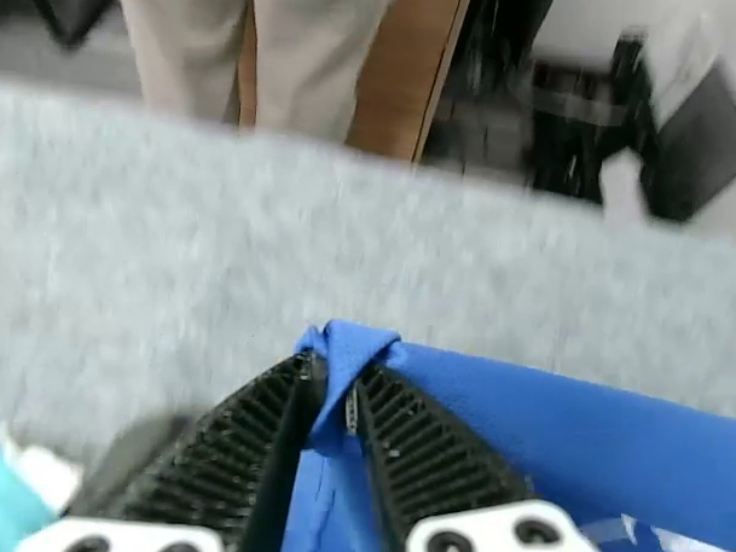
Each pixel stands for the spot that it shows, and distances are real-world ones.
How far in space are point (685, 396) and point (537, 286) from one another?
0.281ft

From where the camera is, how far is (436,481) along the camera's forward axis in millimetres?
87

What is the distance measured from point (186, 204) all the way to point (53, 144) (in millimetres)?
98

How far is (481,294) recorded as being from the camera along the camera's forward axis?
0.29m

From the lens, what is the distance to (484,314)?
290mm

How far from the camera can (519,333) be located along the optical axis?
285mm

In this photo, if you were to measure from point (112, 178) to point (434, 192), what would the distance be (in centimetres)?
18.9

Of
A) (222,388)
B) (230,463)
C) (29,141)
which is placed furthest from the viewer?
(29,141)

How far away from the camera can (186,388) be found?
0.26 meters

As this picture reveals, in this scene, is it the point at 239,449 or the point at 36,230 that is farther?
the point at 36,230

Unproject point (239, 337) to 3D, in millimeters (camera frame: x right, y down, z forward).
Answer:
(-64, 31, 272)

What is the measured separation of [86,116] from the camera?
346 mm

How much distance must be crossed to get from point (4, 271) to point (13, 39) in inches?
50.16

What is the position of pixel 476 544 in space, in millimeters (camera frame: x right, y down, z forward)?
(14, 34, 71)

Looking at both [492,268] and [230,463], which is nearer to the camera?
[230,463]

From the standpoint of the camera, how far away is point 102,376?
259mm

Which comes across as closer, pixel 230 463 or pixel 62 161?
pixel 230 463

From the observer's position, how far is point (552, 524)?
75 mm

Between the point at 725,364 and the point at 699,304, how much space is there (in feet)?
0.10

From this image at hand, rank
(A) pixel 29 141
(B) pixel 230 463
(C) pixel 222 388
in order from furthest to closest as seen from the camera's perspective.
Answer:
(A) pixel 29 141
(C) pixel 222 388
(B) pixel 230 463

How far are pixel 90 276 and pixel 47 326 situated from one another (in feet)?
0.11

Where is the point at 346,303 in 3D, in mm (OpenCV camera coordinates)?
(-11, 15, 288)

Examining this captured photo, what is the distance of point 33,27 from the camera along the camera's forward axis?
1.27 metres
